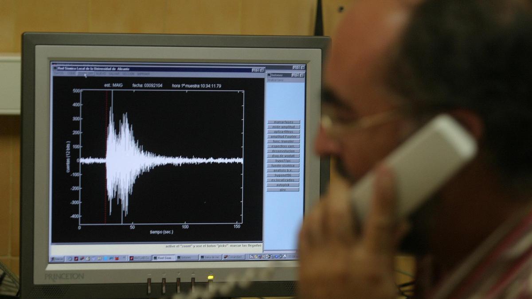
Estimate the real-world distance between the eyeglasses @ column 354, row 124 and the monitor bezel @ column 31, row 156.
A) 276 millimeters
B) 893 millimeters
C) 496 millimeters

C)

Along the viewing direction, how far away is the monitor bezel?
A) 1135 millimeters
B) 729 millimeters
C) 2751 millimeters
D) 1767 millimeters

A)

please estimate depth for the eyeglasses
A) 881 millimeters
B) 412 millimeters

A)

